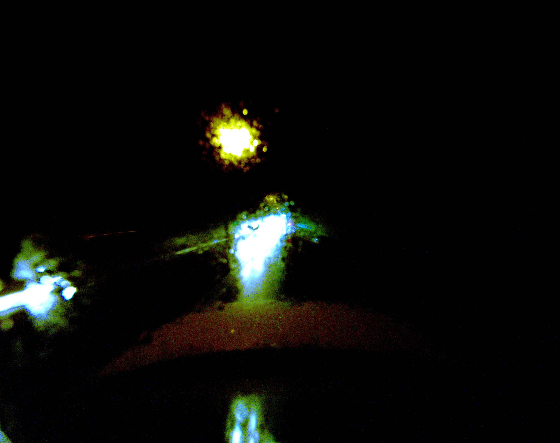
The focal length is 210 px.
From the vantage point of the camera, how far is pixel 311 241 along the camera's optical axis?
52.2 feet

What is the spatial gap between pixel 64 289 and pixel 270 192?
22.6 meters

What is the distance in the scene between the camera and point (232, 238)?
19895 millimetres

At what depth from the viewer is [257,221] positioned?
71.0ft

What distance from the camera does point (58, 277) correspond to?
2606 mm

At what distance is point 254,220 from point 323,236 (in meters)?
7.52

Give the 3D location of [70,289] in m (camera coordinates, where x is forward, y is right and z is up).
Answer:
(2.59, -2.64, -0.84)

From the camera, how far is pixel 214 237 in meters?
18.9

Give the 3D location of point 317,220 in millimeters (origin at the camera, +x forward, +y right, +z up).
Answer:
(24564, 3934, -31)

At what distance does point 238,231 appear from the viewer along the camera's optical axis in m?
21.3

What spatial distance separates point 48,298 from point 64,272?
1.08 ft

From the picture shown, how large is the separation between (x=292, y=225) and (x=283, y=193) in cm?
1316

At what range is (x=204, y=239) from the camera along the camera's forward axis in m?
16.8

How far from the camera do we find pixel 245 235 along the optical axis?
70.1 feet

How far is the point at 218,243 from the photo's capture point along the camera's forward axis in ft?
50.6

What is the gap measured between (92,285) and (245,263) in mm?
5027

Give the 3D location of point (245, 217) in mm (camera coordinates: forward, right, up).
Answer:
(21565, -3925, 293)
